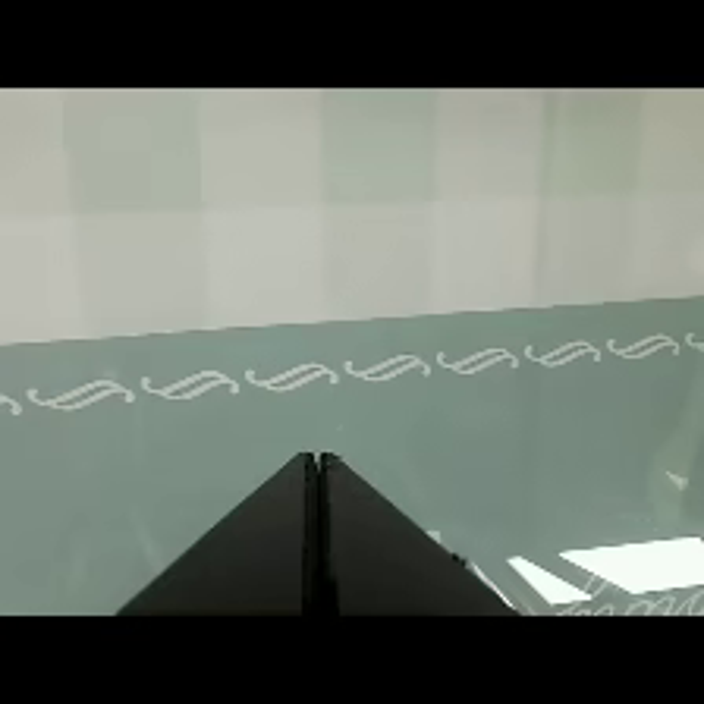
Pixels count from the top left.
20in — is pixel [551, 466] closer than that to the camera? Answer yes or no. yes
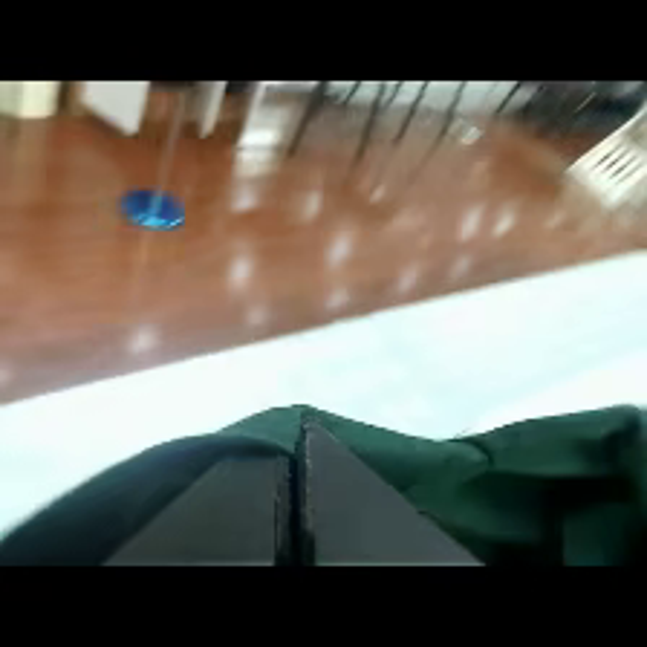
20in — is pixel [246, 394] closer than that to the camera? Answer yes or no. no
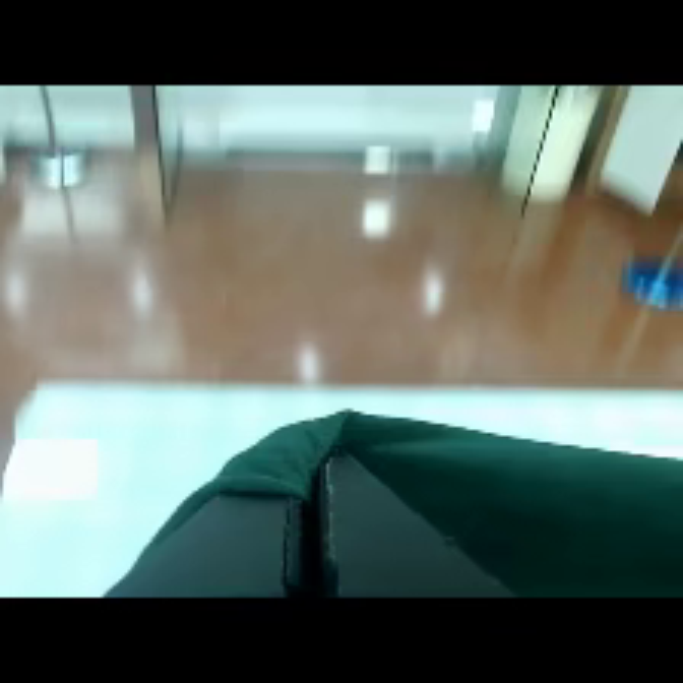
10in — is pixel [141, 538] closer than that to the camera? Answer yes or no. no
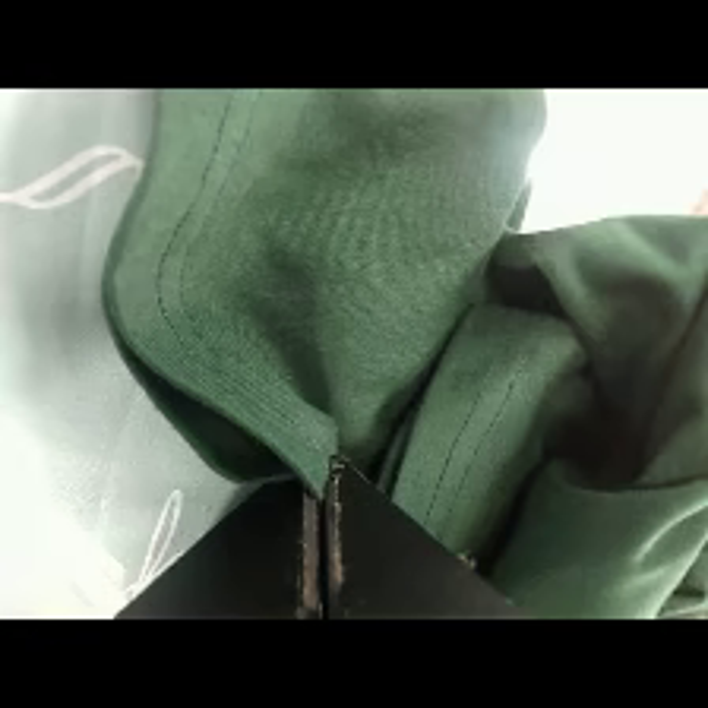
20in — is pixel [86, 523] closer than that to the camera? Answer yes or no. yes
